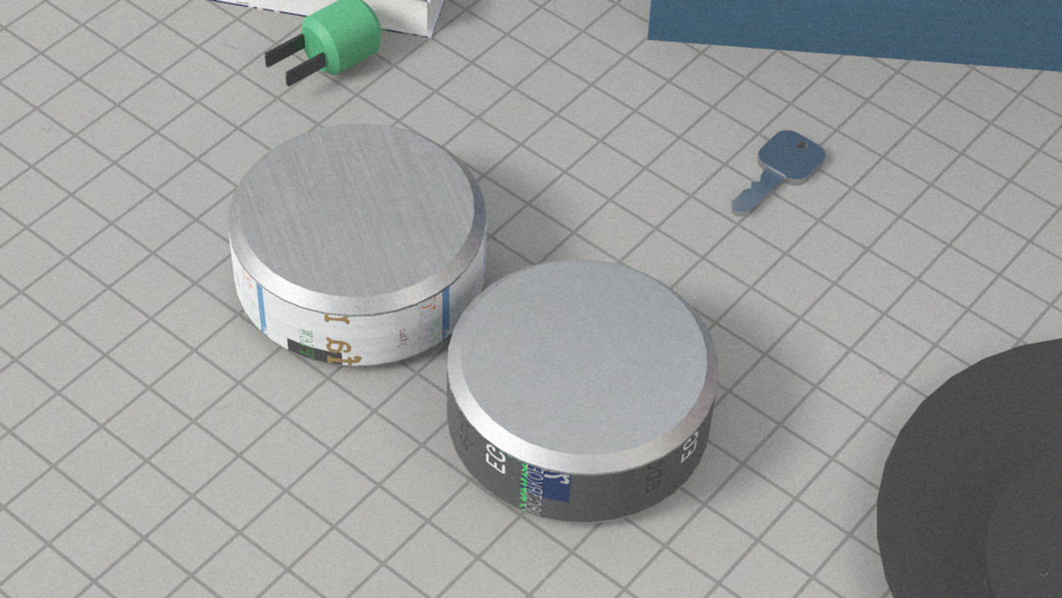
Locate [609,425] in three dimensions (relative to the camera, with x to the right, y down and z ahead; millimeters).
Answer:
(24, 38, 622)

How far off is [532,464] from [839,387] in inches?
4.74

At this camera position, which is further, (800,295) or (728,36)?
(728,36)

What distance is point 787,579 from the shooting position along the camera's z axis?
63.0 cm

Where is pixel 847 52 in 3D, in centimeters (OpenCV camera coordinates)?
(12.0, -9.3, 78.0)

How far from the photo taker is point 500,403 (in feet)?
2.054

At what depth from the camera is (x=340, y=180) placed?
0.683 metres

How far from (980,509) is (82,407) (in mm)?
288

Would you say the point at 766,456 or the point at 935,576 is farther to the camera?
the point at 766,456

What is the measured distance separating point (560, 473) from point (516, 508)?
29 millimetres

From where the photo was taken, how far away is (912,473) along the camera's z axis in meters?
0.639

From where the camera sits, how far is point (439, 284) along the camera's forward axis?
659mm

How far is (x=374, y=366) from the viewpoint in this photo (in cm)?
67.8

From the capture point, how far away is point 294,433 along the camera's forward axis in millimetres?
659

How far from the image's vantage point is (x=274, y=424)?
66.2 centimetres

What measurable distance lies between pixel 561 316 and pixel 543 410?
3.8 centimetres

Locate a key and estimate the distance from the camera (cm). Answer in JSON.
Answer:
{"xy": [780, 168], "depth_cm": 73.7}

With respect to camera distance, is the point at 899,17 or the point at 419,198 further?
the point at 899,17
